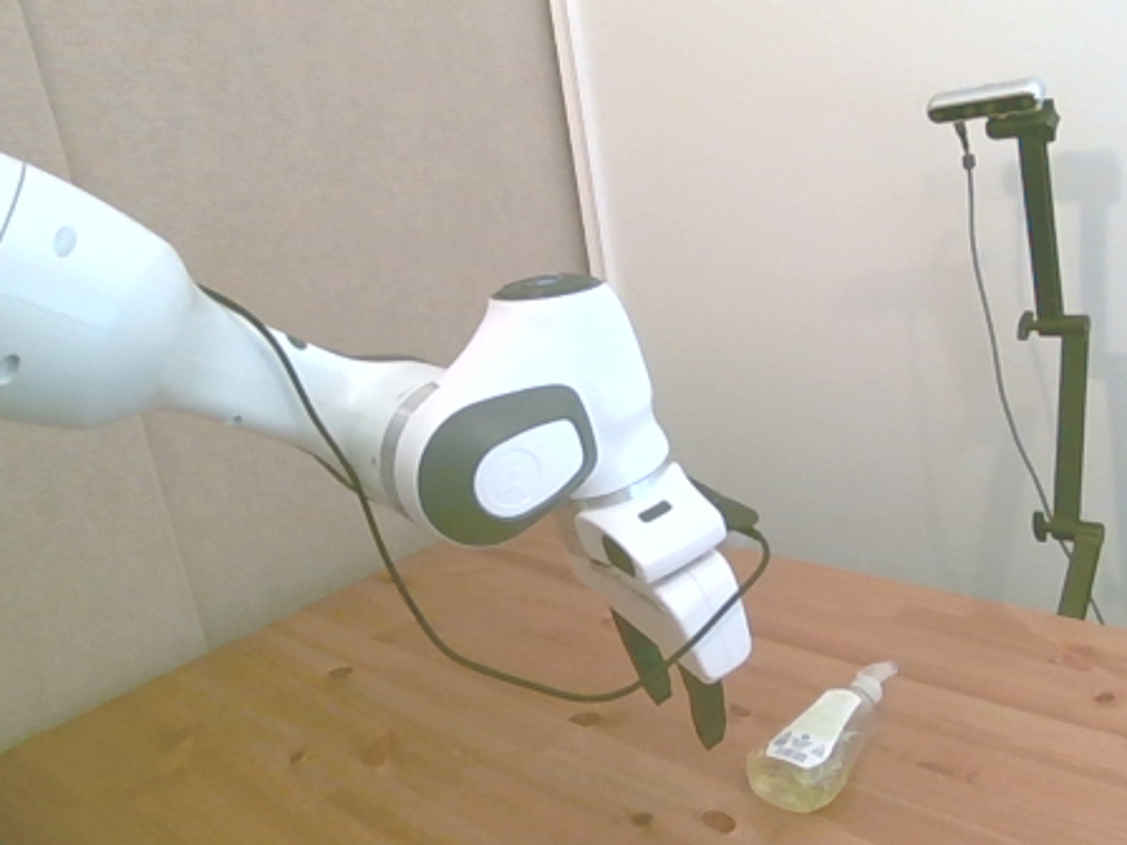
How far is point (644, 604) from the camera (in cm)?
65.6
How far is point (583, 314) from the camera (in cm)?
58.3
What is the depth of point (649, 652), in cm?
74.5
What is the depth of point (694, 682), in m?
0.67
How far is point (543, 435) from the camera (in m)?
0.56
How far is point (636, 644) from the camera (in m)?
0.74
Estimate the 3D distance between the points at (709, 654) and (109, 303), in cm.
37.4
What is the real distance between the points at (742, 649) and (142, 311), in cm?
38.2
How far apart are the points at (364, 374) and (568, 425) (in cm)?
14.7
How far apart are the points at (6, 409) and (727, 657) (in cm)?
39.9
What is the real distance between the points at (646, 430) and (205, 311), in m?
0.26
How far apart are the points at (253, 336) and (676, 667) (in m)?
0.34
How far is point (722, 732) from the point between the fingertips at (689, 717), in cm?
3.8
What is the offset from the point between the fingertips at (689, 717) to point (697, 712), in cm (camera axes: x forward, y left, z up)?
-5.5, -0.4, 2.1
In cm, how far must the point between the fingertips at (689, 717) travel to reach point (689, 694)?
6.9
